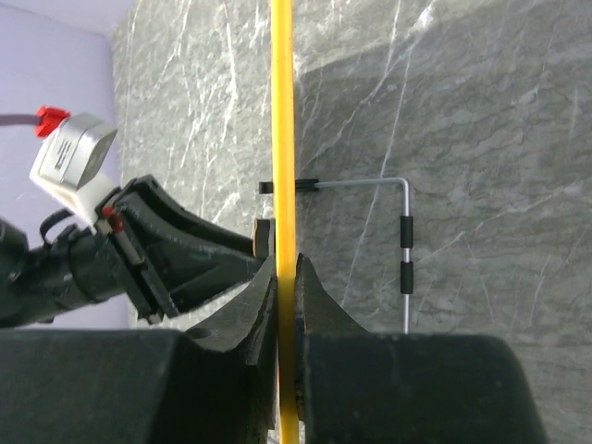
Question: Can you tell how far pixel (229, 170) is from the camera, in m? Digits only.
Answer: 0.488

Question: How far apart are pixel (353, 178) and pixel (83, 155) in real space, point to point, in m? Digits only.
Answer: 0.218

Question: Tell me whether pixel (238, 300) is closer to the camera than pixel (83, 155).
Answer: Yes.

